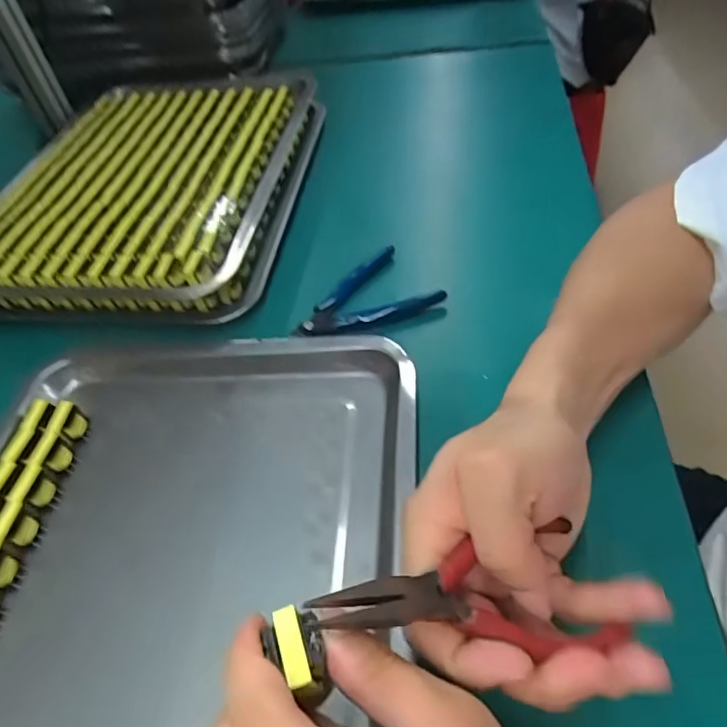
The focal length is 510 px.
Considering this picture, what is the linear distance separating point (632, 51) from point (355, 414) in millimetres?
1348

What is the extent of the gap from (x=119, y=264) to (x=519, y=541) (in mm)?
369

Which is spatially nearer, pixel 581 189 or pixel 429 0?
pixel 429 0

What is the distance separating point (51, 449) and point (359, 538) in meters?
0.214

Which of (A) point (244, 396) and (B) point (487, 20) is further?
(B) point (487, 20)

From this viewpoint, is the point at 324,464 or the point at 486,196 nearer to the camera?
the point at 324,464

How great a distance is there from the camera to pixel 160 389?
1.251 ft

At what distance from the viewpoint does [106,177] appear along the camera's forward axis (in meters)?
0.497

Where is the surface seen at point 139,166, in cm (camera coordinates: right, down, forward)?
(-22.3, -19.5, 50.4)

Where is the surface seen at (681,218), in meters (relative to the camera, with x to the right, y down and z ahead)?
(0.194, -0.089, 0.310)

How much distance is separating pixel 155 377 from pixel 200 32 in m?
0.465

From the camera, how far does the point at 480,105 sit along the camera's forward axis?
756 mm

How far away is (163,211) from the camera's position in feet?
1.478

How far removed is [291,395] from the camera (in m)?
0.364

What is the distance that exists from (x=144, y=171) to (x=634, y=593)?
51.7cm

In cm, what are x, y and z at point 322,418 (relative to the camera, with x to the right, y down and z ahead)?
(-2.8, 3.8, 35.3)

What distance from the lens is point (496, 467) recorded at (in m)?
0.190

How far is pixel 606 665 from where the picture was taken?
0.585 feet

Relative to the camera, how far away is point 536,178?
963mm

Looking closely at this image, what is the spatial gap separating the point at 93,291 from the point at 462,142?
64.3 cm

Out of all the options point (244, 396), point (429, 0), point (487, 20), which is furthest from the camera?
point (429, 0)

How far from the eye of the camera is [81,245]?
42.9cm

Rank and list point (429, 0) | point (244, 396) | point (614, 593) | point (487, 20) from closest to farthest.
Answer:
point (614, 593) → point (244, 396) → point (487, 20) → point (429, 0)
